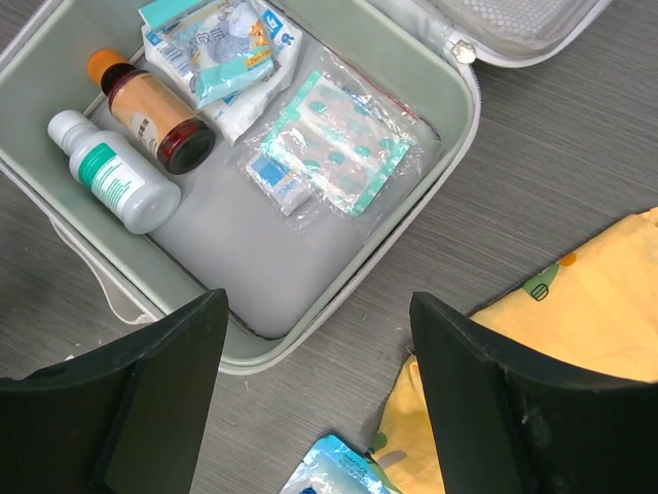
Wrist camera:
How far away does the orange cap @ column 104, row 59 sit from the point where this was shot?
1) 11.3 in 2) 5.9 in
1)
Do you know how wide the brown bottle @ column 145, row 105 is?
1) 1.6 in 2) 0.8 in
1)
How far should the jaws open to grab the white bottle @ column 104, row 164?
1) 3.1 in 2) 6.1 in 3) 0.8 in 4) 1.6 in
4)
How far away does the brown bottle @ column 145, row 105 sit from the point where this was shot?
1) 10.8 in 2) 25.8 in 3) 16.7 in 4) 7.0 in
1)
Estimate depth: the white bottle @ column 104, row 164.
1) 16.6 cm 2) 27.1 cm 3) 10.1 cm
2)
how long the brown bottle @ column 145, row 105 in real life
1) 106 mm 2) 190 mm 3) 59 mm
1)
